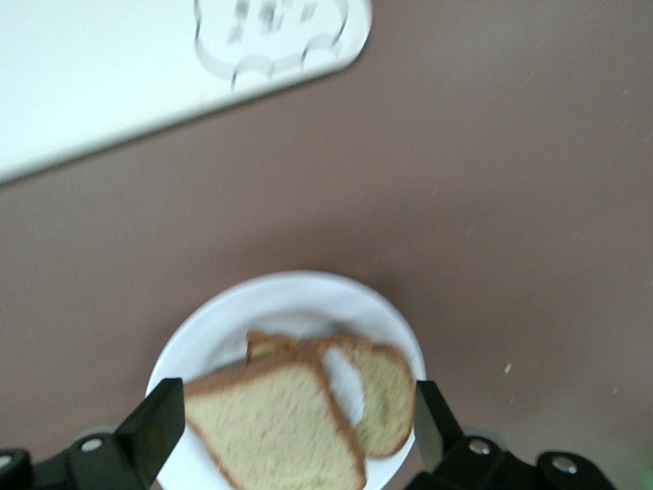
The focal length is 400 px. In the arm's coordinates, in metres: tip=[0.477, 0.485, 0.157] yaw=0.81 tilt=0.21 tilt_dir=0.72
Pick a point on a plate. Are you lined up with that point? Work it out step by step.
Plate: at (296, 291)
Going straight down, the gripper lands at: (274, 299)
Offset right in the image ≈ 0.016 m
Offset up in the image ≈ 0.006 m
Image right, in the arm's axes = (cos(yaw), sin(yaw)) = (cos(0.81), sin(0.81)) = (0.689, 0.724)
Image up, in the arm's axes = (-sin(yaw), cos(yaw)) = (-0.724, 0.689)
Move = offset right × image right + offset up × image up = 0.016 × (0.689, 0.724) + 0.006 × (-0.724, 0.689) = (0.007, 0.016) m
New position = tip + move = (0.477, 0.485) + (0.007, 0.016) = (0.484, 0.501) m
Length of the move = √(0.007² + 0.016²) = 0.017 m
Lined up (within 0.02 m)? 0.017 < 0.02, so yes
